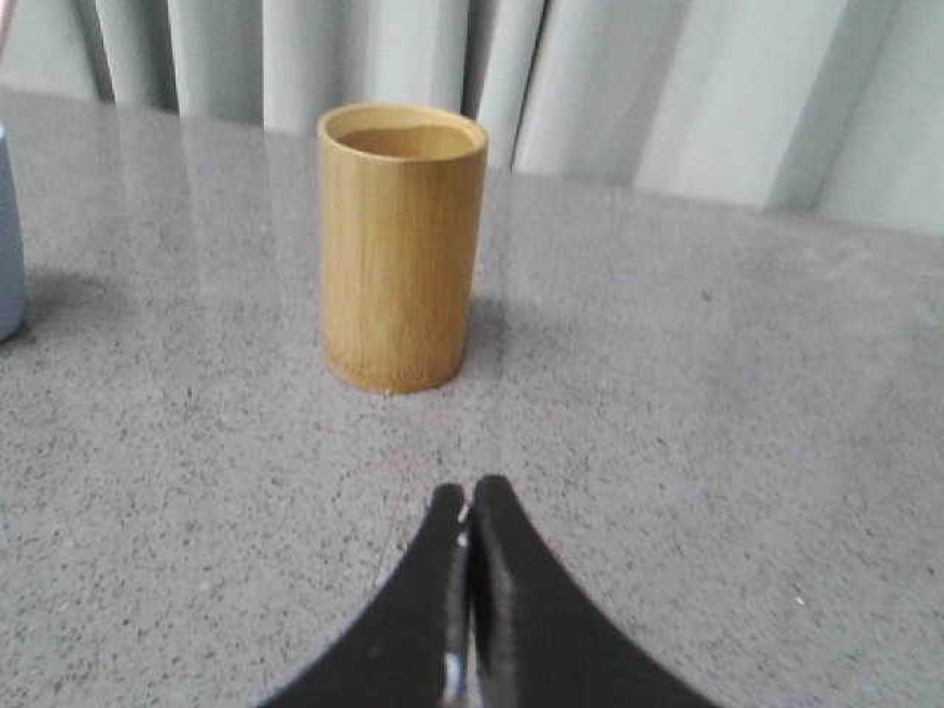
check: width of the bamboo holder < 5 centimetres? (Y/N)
N
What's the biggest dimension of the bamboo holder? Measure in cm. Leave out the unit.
14.7
